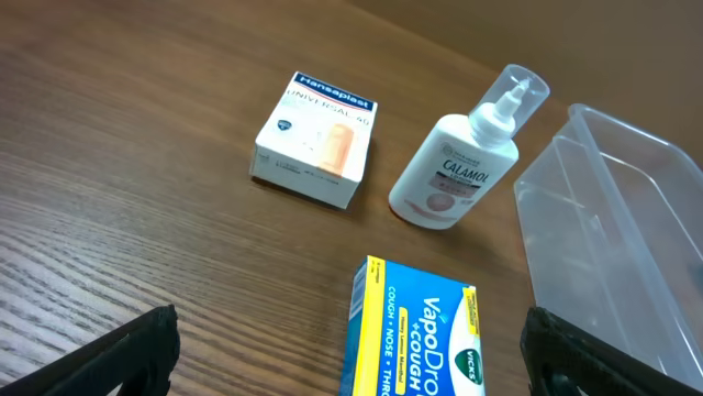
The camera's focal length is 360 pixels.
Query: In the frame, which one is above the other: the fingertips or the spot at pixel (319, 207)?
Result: In the frame, the spot at pixel (319, 207) is above the fingertips.
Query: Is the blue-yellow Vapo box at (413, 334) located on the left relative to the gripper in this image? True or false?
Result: False
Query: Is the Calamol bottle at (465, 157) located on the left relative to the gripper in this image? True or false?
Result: False
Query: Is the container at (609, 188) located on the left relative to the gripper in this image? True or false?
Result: False
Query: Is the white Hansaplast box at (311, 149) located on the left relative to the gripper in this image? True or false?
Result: True
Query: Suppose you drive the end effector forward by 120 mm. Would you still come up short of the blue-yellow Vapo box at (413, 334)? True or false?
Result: False
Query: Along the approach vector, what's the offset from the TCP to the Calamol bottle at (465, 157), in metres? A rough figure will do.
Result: The Calamol bottle at (465, 157): 0.16 m.
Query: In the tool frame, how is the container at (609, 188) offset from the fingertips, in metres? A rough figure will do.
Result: Move 0.18 m right, 0.03 m down and 0.16 m forward.
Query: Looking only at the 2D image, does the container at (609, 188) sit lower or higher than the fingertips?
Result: The container at (609, 188) is higher in the 2D image.
